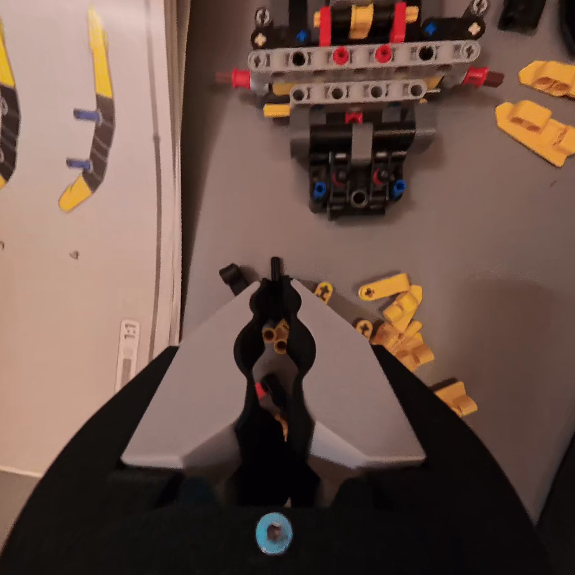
<question>When you look at this photo, can you tell me which of the two, the spot at (274, 494) or the spot at (236, 26), is positioned farther away from the camera that took it?
1) the spot at (274, 494) 2) the spot at (236, 26)</question>
<answer>2</answer>
<question>distance camera the spot at (257, 230)
1) 0.25 m 2) 0.15 m</question>
<answer>2</answer>
<question>Estimate how far the spot at (257, 230) lies from the spot at (274, 494) in the physical scene.
1) 0.13 m 2) 0.06 m 3) 0.03 m</question>
<answer>1</answer>
<question>closer to camera: the spot at (196, 52) or the spot at (346, 450)?
1) the spot at (346, 450) 2) the spot at (196, 52)</question>
<answer>1</answer>
<question>Estimate how far the spot at (45, 455) lies from the spot at (236, 26) in the physical scene.
1) 0.45 m 2) 0.23 m</question>
<answer>2</answer>
